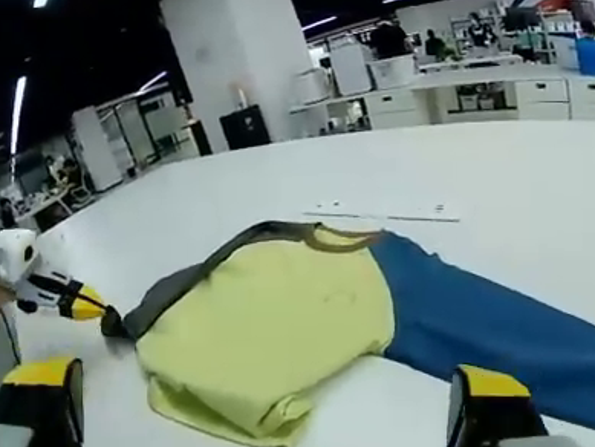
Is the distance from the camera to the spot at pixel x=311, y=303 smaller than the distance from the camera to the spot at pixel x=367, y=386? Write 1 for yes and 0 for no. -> 0
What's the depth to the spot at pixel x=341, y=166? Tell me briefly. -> Roughly 82 centimeters.
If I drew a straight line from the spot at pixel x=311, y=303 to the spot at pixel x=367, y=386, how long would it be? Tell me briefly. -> About 13 centimeters, straight-line.
